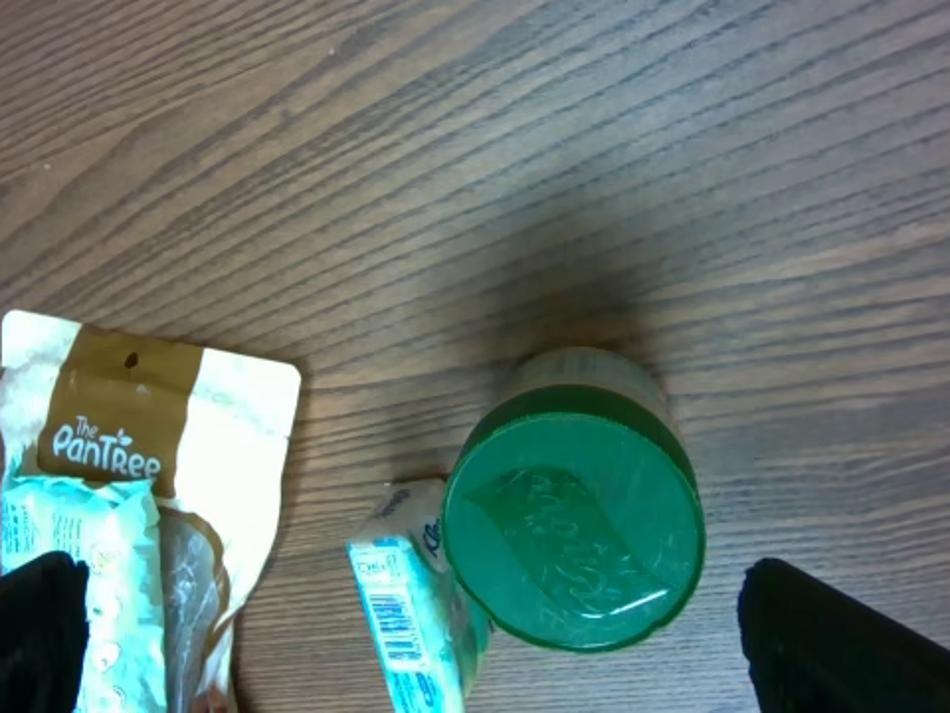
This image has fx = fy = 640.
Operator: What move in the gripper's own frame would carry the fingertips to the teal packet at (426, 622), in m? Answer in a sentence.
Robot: The move that takes the tool tip to the teal packet at (426, 622), in its own frame, is 0.002 meters to the left, 0.099 meters down and 0.085 meters forward.
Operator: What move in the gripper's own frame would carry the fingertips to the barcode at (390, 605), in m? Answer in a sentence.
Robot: The move that takes the tool tip to the barcode at (390, 605), in its own frame, is 0.014 meters to the left, 0.093 meters down and 0.087 meters forward.
